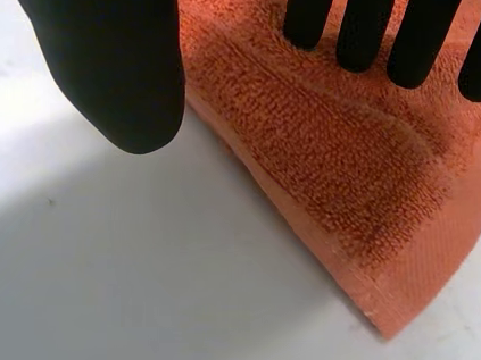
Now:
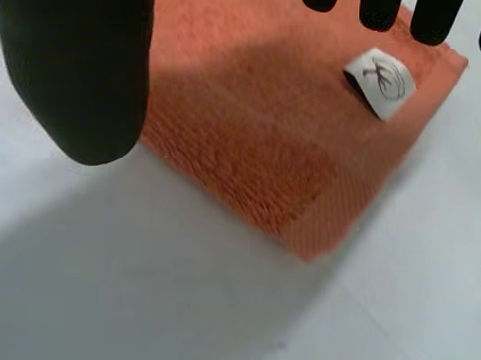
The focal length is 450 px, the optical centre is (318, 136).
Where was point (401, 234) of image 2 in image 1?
out of view
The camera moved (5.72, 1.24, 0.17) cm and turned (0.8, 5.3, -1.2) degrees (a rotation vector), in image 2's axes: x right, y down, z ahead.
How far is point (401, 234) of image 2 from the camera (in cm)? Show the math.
Match in image 1: out of view, so can't triangulate
Estimated depth ~ 19.0 cm
